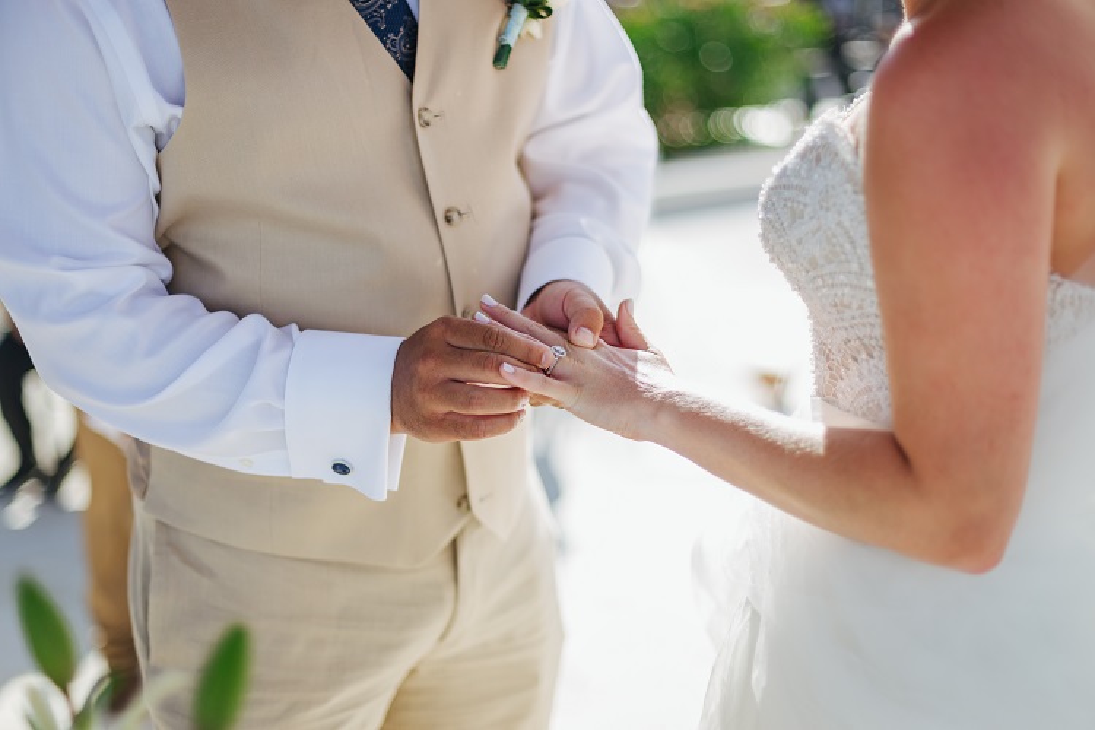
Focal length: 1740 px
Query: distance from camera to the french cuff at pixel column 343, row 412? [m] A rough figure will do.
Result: 1.2m
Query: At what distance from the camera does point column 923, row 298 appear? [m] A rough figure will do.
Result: 1.0m
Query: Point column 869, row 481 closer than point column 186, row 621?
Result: yes
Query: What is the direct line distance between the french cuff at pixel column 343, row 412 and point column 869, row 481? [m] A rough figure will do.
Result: 0.4m
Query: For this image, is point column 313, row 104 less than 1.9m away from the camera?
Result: yes
